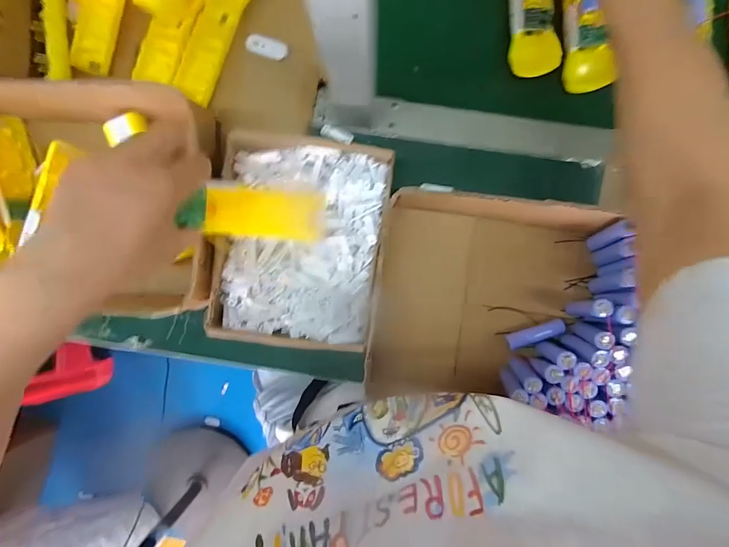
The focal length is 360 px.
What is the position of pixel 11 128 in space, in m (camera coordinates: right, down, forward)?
(-0.404, -0.166, 0.416)

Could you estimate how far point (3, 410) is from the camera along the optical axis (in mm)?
241

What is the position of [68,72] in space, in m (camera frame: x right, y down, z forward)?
(-0.341, -0.231, 0.418)

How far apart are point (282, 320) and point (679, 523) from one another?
1.060 ft

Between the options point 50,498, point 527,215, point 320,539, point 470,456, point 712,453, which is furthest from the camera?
point 50,498

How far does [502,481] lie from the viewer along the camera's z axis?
226 millimetres

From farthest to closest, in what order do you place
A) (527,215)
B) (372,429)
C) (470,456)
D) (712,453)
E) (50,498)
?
1. (50,498)
2. (527,215)
3. (372,429)
4. (470,456)
5. (712,453)

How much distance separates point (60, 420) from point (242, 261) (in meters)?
1.258

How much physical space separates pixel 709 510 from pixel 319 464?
0.206 metres

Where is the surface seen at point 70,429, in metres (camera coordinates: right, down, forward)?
(-0.976, 0.517, 1.205)

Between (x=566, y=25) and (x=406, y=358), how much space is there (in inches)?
16.70

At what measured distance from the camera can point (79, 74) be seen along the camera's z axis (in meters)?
0.432

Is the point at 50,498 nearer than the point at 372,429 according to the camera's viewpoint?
No

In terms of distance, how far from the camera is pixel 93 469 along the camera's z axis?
127.3 centimetres

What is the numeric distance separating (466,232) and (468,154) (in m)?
0.105

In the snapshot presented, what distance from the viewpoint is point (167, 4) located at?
0.406 m

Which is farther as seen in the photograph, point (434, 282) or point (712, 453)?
point (434, 282)

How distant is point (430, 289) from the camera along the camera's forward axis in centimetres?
46.8

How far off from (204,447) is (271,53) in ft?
3.795

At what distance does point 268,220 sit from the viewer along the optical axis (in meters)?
0.326

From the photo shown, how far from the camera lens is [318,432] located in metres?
0.275

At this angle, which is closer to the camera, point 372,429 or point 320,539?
point 320,539

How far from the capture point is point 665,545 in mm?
164
